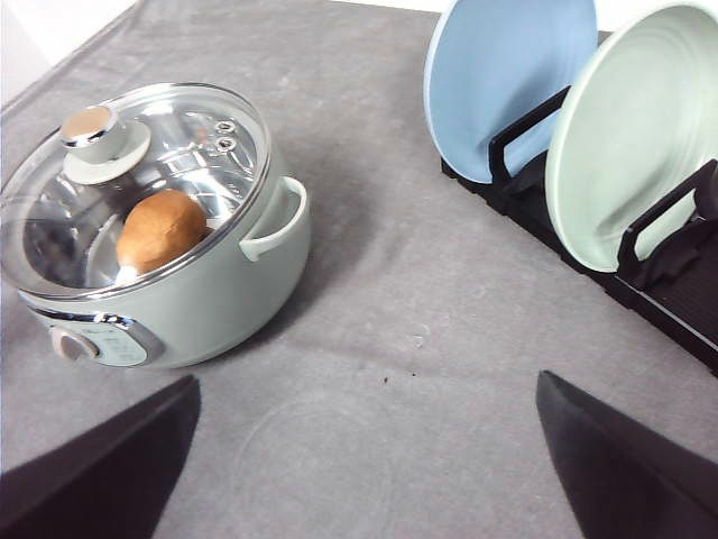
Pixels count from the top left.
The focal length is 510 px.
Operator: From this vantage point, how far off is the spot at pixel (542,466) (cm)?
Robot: 36.9 centimeters or so.
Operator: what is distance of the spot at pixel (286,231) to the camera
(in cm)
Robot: Its depth is about 38.1 centimeters.
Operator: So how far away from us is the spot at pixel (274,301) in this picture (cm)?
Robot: 44.4 centimeters from the camera.
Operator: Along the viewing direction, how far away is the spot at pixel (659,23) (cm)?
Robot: The depth is 35.2 centimeters.
